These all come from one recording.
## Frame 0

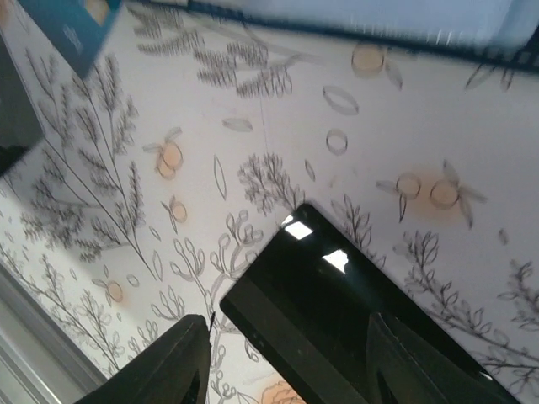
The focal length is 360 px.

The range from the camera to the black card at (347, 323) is 4 inches.
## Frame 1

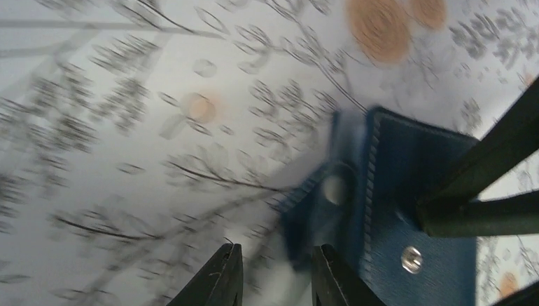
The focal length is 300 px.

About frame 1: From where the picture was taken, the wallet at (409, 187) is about 5 inches away.
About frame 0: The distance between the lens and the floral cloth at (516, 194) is 3 inches.
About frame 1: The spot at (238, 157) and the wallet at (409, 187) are 3 inches apart.
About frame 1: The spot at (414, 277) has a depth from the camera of 5 inches.
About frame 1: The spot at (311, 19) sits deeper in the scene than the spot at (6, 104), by 2 inches.
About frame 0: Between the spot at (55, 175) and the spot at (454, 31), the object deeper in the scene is the spot at (55, 175).
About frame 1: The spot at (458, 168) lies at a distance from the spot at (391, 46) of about 3 inches.
